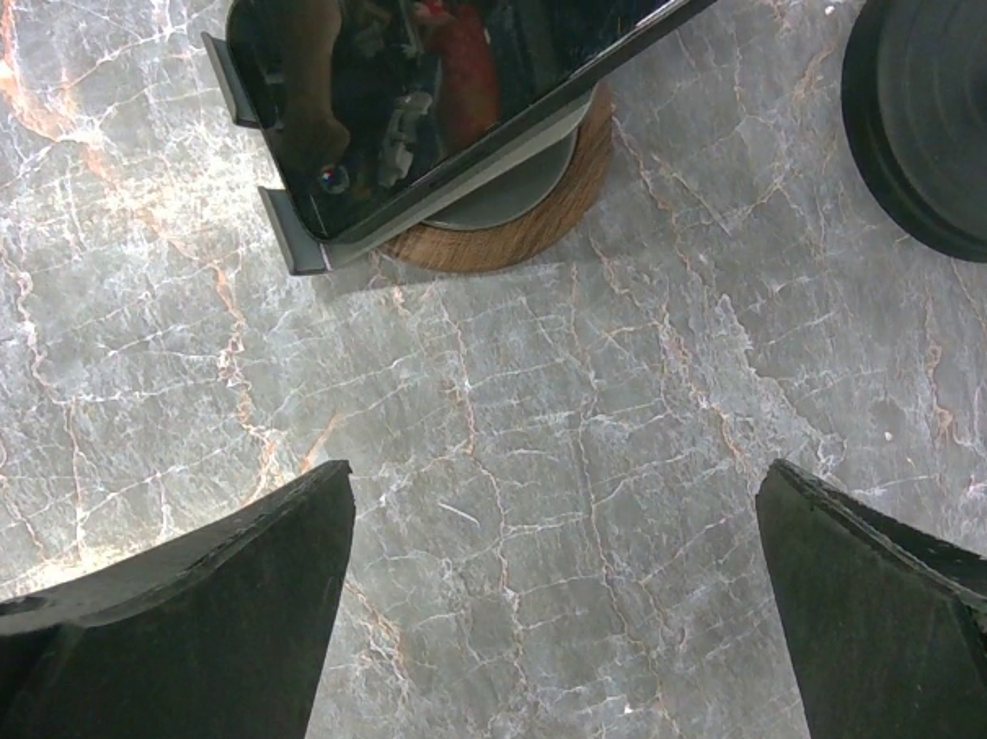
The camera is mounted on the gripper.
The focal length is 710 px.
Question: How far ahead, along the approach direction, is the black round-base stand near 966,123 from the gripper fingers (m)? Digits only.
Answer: 0.132

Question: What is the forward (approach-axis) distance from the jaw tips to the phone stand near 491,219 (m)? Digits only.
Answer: 0.092

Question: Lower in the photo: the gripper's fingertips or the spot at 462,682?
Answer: the spot at 462,682

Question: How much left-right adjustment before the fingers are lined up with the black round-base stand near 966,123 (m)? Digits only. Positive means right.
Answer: +0.134

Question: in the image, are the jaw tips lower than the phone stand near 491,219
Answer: yes

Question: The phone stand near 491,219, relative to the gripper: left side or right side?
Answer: left

